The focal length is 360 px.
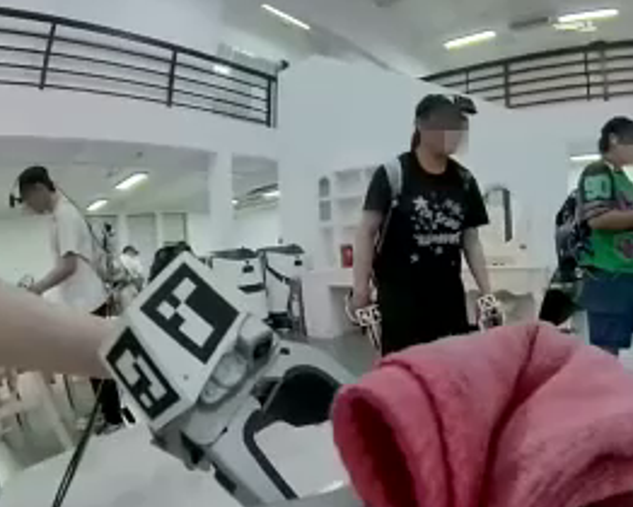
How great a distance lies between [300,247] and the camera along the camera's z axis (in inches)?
187.22

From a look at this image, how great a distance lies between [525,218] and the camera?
10.372ft

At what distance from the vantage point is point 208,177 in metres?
4.923

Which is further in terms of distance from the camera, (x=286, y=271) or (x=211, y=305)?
(x=286, y=271)

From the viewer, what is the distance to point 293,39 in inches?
229.69

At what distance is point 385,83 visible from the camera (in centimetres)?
416.9

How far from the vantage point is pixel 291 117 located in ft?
16.719

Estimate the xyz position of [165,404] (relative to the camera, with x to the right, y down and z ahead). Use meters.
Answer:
(-0.093, 0.084, 0.219)

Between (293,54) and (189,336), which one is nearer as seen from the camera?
(189,336)

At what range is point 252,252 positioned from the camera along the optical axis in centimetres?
453.3

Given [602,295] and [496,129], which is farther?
[496,129]

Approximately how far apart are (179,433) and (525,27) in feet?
22.131

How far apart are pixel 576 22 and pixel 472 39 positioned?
1778 millimetres

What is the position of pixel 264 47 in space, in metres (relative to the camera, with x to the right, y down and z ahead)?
(-0.945, -3.033, 5.524)

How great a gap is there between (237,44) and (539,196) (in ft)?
15.138

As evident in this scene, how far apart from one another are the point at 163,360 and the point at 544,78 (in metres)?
5.409

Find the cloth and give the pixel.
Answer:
(491,484)

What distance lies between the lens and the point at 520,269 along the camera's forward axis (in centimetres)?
276.3
